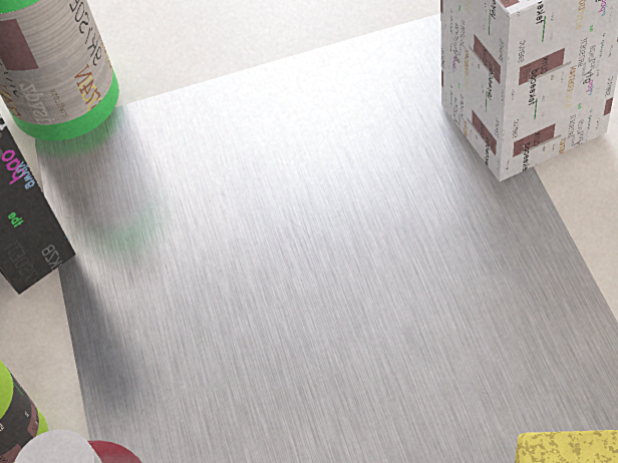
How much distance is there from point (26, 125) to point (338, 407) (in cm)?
26.1

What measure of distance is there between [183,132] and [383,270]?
0.509ft

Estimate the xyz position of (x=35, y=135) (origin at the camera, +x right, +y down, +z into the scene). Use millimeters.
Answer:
(-163, -57, 634)

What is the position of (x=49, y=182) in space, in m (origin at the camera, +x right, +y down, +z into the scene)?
(-0.151, -0.028, 0.616)

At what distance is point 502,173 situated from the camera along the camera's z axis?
575mm

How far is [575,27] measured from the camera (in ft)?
1.654

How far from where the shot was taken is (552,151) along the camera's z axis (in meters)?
0.580

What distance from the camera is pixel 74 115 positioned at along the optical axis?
62.0 cm

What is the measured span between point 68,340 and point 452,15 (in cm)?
26.2

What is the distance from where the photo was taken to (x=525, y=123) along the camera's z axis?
0.548 m

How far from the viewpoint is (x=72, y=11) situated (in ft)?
1.886

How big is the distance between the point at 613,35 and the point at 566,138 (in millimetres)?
72

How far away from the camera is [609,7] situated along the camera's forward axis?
0.504 m

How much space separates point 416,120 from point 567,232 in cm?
11.3

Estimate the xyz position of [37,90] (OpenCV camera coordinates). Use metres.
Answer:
(-0.153, -0.079, 0.597)

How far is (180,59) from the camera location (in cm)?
66.4

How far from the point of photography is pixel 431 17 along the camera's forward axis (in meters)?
0.657
